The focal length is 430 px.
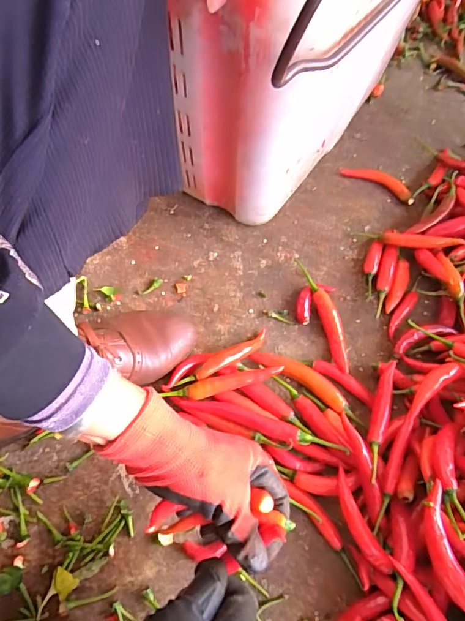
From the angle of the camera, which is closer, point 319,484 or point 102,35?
point 102,35

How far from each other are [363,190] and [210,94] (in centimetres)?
29.2

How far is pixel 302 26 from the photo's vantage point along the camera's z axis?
0.263 m

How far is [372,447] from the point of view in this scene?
1.412ft

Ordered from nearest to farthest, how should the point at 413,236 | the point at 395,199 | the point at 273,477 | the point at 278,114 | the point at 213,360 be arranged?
the point at 273,477 → the point at 278,114 → the point at 213,360 → the point at 413,236 → the point at 395,199

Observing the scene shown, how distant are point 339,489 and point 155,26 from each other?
42.2 centimetres

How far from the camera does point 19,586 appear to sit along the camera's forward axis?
39.2cm

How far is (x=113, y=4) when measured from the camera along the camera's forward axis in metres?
0.237

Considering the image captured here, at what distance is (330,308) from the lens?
50.7 cm

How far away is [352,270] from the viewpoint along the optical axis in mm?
562

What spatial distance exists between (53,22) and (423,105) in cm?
66.5

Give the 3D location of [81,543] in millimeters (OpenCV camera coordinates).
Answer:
(-144, 222, 406)

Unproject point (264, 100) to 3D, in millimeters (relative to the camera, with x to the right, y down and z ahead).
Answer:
(29, -191, 387)

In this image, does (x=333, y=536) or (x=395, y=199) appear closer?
(x=333, y=536)

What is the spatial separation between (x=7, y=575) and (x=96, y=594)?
82mm

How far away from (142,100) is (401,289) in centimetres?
38.3

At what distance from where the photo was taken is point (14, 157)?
0.239 meters

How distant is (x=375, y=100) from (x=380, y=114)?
35 mm

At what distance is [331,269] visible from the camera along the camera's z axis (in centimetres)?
55.8

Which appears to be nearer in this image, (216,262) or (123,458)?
(123,458)

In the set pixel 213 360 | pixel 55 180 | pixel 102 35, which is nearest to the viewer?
pixel 102 35

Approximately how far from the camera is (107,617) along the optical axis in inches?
15.29

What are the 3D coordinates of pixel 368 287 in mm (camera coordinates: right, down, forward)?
(174, -29, 546)
